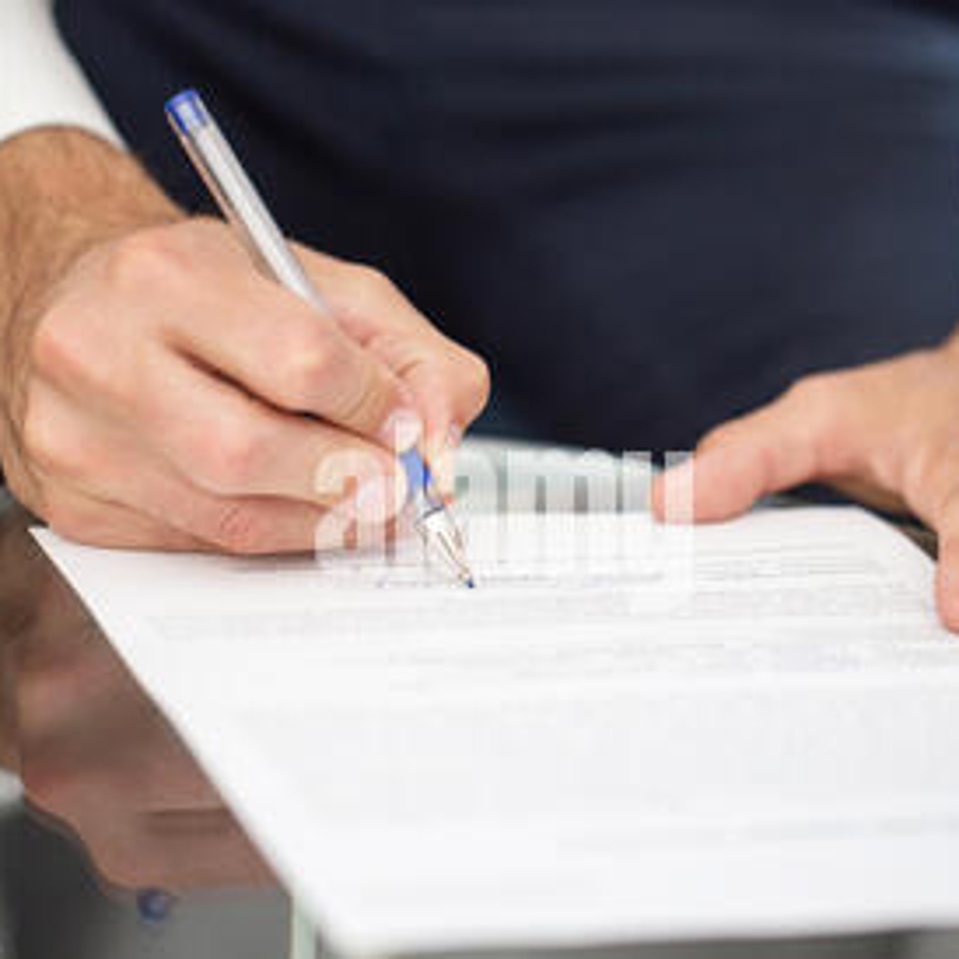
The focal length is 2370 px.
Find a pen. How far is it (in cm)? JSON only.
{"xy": [299, 281], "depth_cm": 53.6}
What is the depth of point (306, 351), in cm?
49.6
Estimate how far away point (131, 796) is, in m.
0.435
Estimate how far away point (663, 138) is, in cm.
85.4
